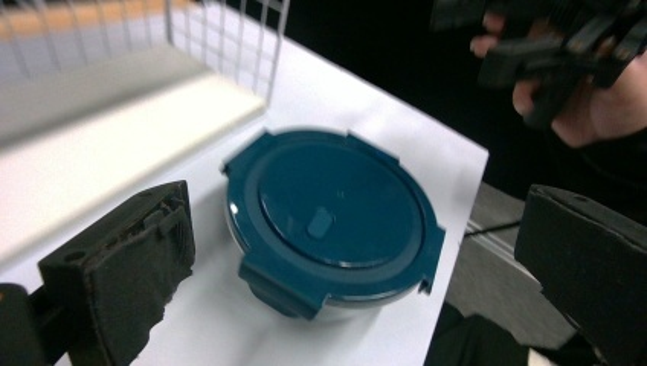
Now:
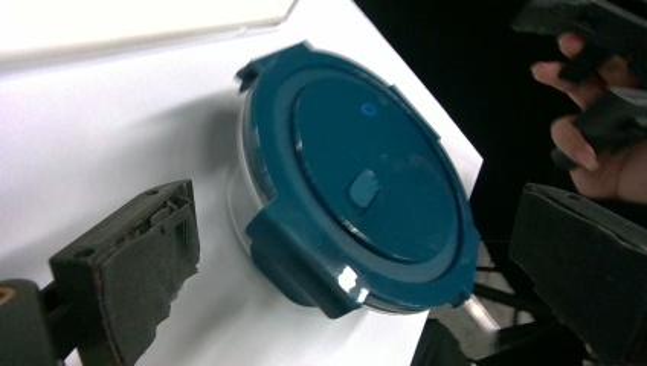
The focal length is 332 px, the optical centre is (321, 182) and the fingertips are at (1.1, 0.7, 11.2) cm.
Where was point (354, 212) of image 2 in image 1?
[314, 243]
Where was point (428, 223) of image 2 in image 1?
[386, 231]
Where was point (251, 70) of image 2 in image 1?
[228, 166]
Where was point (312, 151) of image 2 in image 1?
[276, 209]
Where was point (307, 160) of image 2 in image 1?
[272, 216]
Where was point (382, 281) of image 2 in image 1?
[347, 288]
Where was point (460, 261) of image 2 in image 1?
[421, 253]
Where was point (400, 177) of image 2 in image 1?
[357, 203]
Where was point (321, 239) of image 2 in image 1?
[288, 267]
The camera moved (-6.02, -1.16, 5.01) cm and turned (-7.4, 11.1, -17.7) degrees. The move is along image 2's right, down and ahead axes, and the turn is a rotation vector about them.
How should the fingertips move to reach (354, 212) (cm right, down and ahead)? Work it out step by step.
Same point in image 1: (314, 243)
Lens distortion: small
With the camera's turn undone = (314, 243) rotated by (7.4, -11.1, 17.7) degrees = (238, 186)
Disparity in x = 238 - 354 = -116 px
Pixels from centre = 238 - 321 = -83 px
Depth = (focal length * move right - pixels from centre * move ahead) / disparity = (332 * (-6.02) - (-83) * 5.01) / (-116) = (-1998.64 - (-415.83)) / (-116) = -1582.81 / (-116) = 13.6 cm
Right of the camera = (x - centre x) * depth / focal length = (354 - 321) * 13.6 / 332 = 1.4 cm
Down from the camera = (y - centre y) * depth / focal length = (212 - 182) * 13.6 / 332 = 1.2 cm
From the fingertips = (right, down, depth) - fingertips = (1.4, 1.2, 13.6) - (1.1, 0.7, 11.2) = (0.3, 0.5, 2.4) cm
Between the fingers? no
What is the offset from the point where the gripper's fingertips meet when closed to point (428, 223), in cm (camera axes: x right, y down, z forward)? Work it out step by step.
Same point in image 1: (386, 231)
Lens distortion: small
With the camera's turn undone = (386, 231) rotated by (7.4, -11.1, 17.7) degrees = (310, 195)
Disparity in x = 310 - 428 = -118 px
Pixels from centre = 310 - 321 = -11 px
Depth = (focal length * move right - pixels from centre * move ahead) / disparity = (332 * (-6.02) - (-11) * 5.01) / (-118) = (-1998.64 - (-55.11)) / (-118) = -1943.53 / (-118) = 16.5 cm
Right of the camera = (x - centre x) * depth / focal length = (428 - 321) * 16.5 / 332 = 5.3 cm
Down from the camera = (y - centre y) * depth / focal length = (223 - 182) * 16.5 / 332 = 2.0 cm
From the fingertips = (right, down, depth) - fingertips = (5.3, 2.0, 16.5) - (1.1, 0.7, 11.2) = (4.2, 1.3, 5.3) cm
Between the fingers? no
